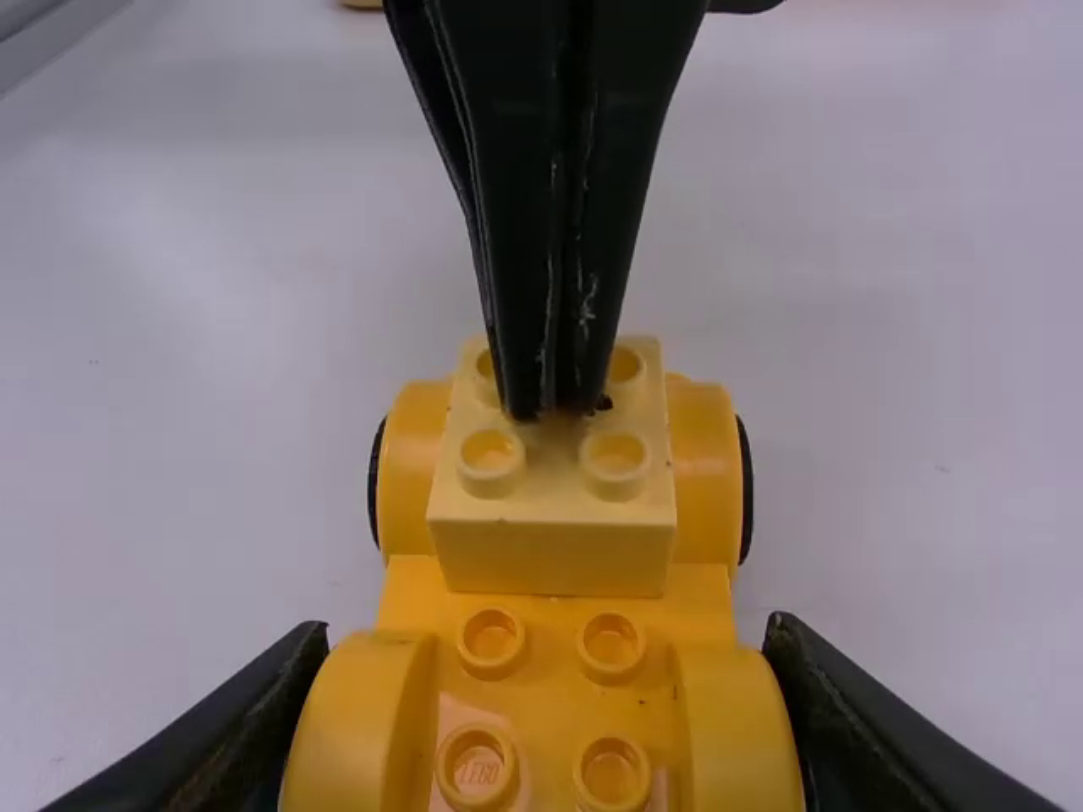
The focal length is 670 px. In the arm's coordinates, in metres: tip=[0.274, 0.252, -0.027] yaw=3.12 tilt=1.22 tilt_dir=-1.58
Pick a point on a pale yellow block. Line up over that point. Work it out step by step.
Pale yellow block: at (550, 555)
Spot straight below the gripper: (548, 657)
Error right in the picture ≈ 0.001 m
Error up in the picture ≈ 0.007 m
Picture right, in the arm's axes = (cos(yaw), sin(yaw)) = (cos(3.12), sin(3.12)) = (-1.000, 0.022)
Picture up, in the arm's axes = (-sin(yaw), cos(yaw)) = (-0.022, -1.000)
Move = error right × picture right + error up × picture up = 0.001 × (-1.000, 0.022) + 0.007 × (-0.022, -1.000) = (-0.001, -0.007) m
Target = tip + move = (0.274, 0.252) + (-0.001, -0.007) = (0.273, 0.245) m
Distance to move = √((-0.001)² + (-0.007)²) = 0.007 m
Lined up already (within 0.02 m)? 0.007 < 0.02, so yes
